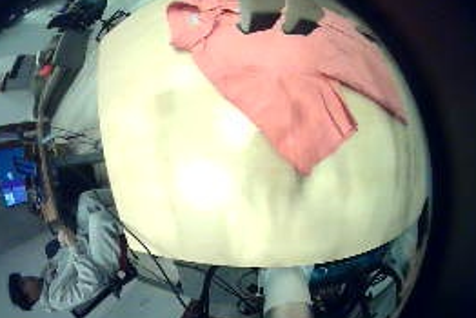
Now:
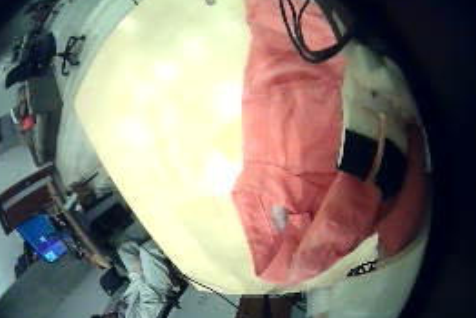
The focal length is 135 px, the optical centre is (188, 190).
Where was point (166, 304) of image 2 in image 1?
[104, 287]
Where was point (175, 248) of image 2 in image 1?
[120, 169]
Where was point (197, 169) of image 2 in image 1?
[166, 70]
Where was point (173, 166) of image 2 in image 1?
[150, 70]
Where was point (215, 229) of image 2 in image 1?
[164, 131]
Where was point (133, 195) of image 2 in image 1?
[107, 105]
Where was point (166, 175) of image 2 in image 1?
[141, 78]
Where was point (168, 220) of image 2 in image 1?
[125, 128]
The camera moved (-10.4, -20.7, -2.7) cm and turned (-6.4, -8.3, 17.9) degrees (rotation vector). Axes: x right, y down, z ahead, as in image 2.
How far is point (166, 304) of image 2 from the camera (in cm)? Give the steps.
In image 1: (104, 287)
Lens distortion: too large to triangulate
Depth by eye ≈ 97.1 cm
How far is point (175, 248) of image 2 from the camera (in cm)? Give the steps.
In image 1: (120, 169)
Lens distortion: too large to triangulate
Depth by eye ≈ 37.1 cm
